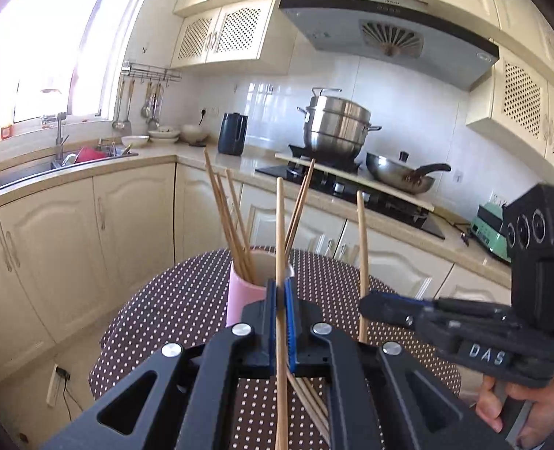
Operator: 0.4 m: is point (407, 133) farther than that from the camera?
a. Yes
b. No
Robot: a
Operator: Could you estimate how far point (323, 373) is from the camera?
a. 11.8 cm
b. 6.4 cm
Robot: b
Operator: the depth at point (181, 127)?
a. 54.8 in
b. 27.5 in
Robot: a
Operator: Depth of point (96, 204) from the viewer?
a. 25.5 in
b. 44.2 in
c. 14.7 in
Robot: a
